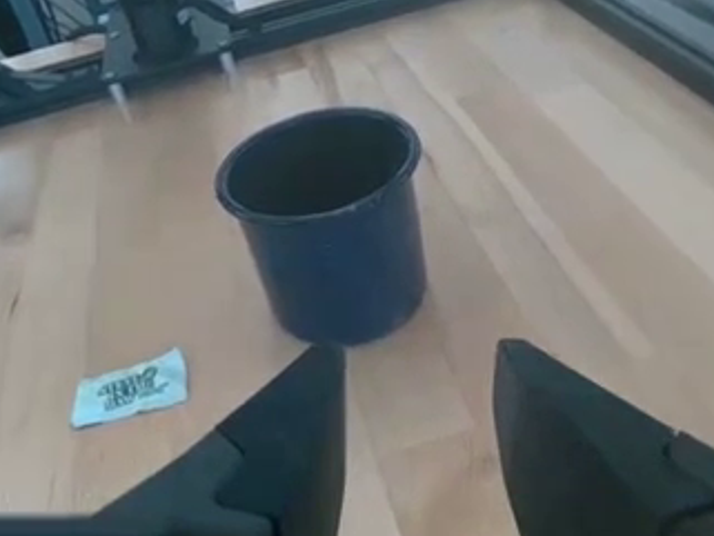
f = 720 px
Which is at a greater distance from the camera, the black cup at (332, 223) or point (550, 368)? black cup at (332, 223)
what depth is point (379, 23) at
Report lengths in millimetres. Leave out the unit. 709
Say how much deeper point (47, 172) sits than point (639, 361). Report lengths in millimetres. Leave out the unit. 256
depth from camera for point (695, 316)
Report lengths in millimetres. Leave out the unit. 351
Find the depth of point (25, 252). Report lengths in millimetres. Leave out the unit. 502
Please tell me the depth of point (219, 336) as seen from the camera. Report lengths in millimetres. Leave out the unit. 402
